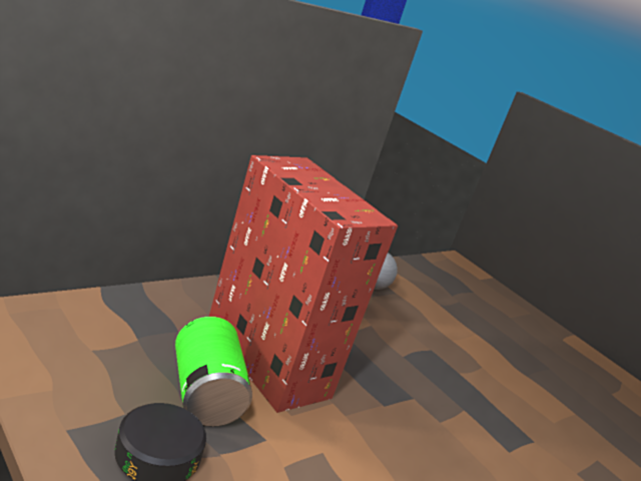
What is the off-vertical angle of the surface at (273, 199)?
about 0 degrees
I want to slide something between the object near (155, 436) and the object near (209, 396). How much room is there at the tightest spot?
about 0.6 cm
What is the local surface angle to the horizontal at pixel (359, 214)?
about 0 degrees
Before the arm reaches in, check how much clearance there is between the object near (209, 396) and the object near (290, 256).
about 1.4 cm
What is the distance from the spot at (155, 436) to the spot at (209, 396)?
about 7.6 cm
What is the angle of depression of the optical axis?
about 24 degrees
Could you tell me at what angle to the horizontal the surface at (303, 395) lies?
about 90 degrees
